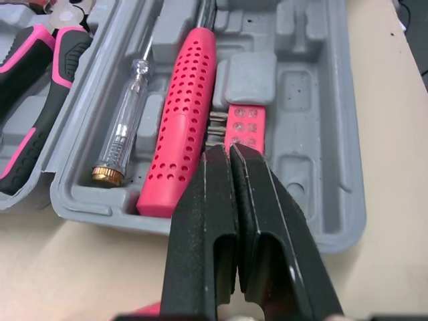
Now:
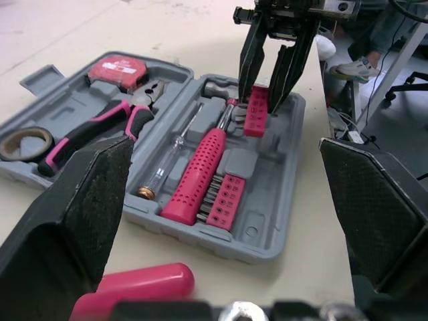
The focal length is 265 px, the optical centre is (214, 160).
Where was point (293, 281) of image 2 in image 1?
[387, 265]
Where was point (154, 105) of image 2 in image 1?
[89, 20]
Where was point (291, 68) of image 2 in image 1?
out of view
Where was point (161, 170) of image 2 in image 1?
[122, 126]
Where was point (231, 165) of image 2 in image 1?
[234, 87]
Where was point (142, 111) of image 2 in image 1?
[70, 35]
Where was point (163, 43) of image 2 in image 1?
out of view
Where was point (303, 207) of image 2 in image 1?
[371, 127]
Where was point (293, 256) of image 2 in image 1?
[376, 220]
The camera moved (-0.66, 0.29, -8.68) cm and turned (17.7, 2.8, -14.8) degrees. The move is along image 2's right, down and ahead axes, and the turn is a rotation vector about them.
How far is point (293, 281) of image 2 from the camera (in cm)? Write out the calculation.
Match in image 1: (387, 265)
Lens distortion: small
With the camera's turn undone = (387, 265) rotated by (-17.7, -2.8, 14.8) degrees = (356, 423)
Disparity in y = 423 - 281 = 142 px
Pixels from centre = 423 - 160 = 263 px
Depth = (focal length * move down - pixels from centre * move ahead) / disparity = (265 * 0.29 - 263 * (-8.68)) / 142 = (76.85 - (-2282.84)) / 142 = 2359.69 / 142 = 16.6 cm
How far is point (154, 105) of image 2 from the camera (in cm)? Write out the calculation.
Match in image 1: (89, 20)
Lens distortion: small
With the camera's turn undone = (89, 20) rotated by (-17.7, -2.8, 14.8) degrees = (115, 85)
Disparity in x = 115 - 154 = -39 px
Pixels from centre = 115 - 214 = -99 px
Depth = (focal length * move right - pixels from centre * move ahead) / disparity = (265 * (-0.66) - (-99) * (-8.68)) / (-39) = (-174.9 - 859.32) / (-39) = -1034.22 / (-39) = 26.5 cm
